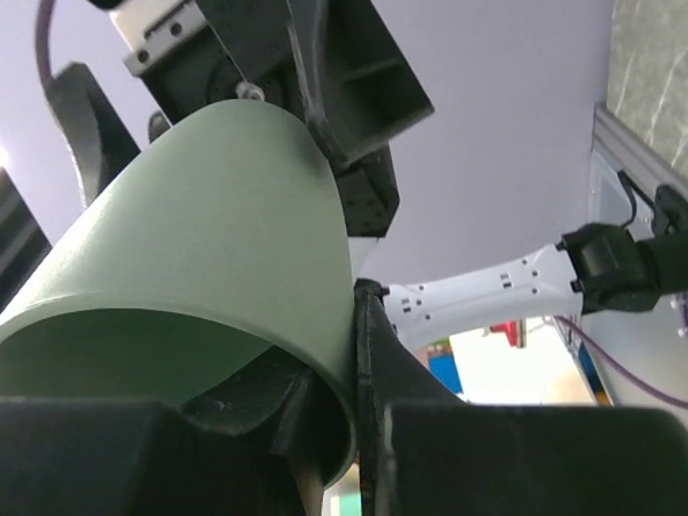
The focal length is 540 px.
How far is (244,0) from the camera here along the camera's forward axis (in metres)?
0.209

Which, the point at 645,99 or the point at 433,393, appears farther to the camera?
the point at 645,99

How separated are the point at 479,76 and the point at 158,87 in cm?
56.2

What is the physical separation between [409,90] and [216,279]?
12.8 centimetres

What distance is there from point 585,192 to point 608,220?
0.077 m

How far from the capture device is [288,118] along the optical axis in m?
0.159

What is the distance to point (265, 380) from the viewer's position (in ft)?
0.277

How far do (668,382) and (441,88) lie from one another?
1.626ft

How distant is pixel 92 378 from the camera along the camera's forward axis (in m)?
0.136

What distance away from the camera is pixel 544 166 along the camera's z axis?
796 mm

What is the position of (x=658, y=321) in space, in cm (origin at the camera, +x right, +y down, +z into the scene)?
(41.2, 8.3, 68.0)

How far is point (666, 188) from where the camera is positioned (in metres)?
0.575

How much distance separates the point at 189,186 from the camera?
11.9 centimetres

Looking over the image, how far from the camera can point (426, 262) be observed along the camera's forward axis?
2.985 ft

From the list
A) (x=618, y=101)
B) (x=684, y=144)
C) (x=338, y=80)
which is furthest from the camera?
(x=618, y=101)

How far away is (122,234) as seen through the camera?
0.106 m

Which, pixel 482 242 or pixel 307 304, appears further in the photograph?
pixel 482 242

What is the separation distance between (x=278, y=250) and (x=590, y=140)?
2.559ft

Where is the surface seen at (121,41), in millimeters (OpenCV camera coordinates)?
(-283, -276, 673)

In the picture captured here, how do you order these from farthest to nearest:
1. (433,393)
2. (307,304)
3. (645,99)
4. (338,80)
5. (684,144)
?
(645,99) → (684,144) → (338,80) → (307,304) → (433,393)

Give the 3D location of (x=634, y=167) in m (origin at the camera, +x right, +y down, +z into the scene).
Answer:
(0.371, -0.115, 0.659)

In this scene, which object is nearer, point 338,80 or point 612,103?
point 338,80
